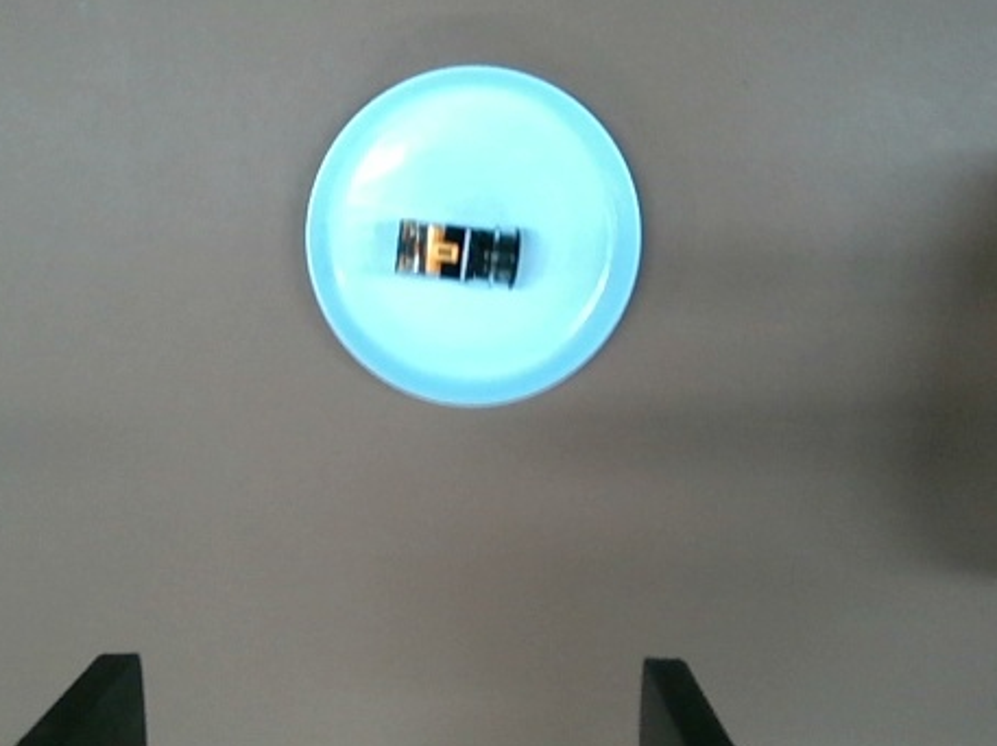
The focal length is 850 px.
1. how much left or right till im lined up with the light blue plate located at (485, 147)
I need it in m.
right: 0.032
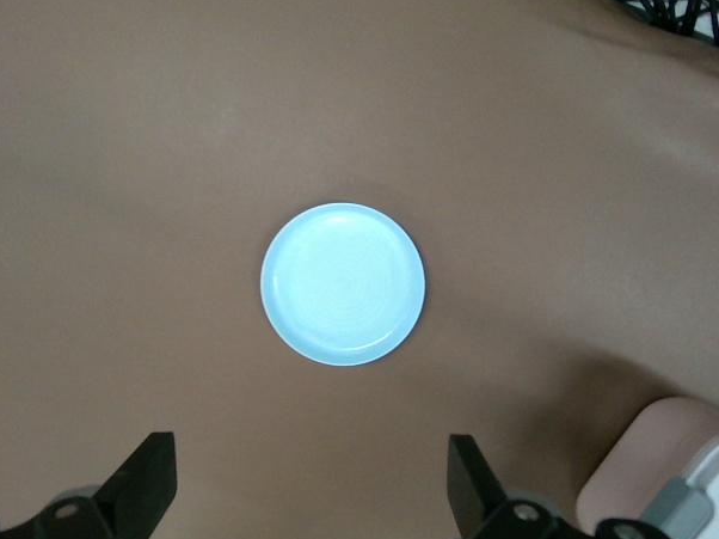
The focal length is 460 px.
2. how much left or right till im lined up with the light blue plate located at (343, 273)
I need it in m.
right: 0.013
